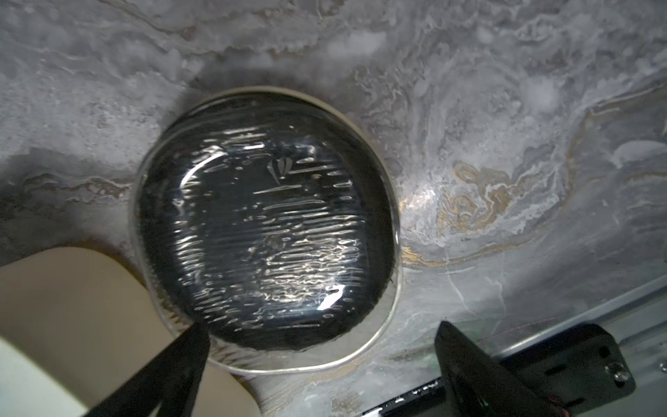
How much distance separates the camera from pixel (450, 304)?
7.2 in

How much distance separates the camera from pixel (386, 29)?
5.2 in

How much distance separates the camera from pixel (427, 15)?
5.1 in

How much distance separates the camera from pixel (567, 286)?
6.7 in

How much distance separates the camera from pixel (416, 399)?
8.4 in

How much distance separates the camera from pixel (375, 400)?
8.6 in

